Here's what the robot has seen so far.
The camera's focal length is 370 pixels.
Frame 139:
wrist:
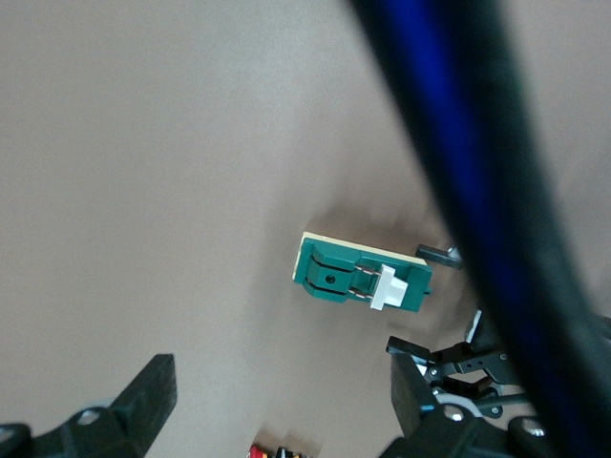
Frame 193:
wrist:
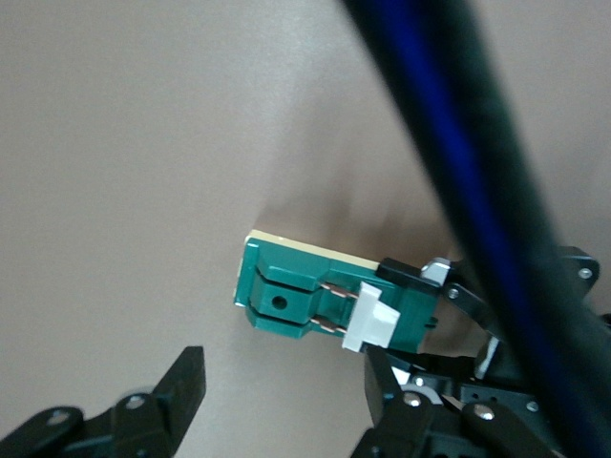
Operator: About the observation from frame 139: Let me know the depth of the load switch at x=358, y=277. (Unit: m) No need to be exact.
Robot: 0.32 m
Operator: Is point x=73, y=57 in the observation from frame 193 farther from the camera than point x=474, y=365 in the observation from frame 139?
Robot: no
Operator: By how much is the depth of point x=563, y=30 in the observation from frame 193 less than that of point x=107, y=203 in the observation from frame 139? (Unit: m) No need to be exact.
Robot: 0.15 m
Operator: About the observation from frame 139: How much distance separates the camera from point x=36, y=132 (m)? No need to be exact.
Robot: 0.33 m
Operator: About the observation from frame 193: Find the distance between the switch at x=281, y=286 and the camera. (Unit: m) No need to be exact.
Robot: 0.20 m
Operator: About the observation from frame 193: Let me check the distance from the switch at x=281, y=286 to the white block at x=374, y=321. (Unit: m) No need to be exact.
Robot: 0.05 m
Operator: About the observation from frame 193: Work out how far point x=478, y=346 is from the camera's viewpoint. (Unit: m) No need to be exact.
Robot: 0.25 m
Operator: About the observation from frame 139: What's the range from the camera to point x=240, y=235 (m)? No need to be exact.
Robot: 0.35 m
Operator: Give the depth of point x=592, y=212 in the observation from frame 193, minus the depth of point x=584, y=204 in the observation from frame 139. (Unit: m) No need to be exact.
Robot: -0.11 m
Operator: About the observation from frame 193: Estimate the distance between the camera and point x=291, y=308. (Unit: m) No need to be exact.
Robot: 0.20 m
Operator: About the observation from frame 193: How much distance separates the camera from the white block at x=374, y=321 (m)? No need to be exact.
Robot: 0.20 m
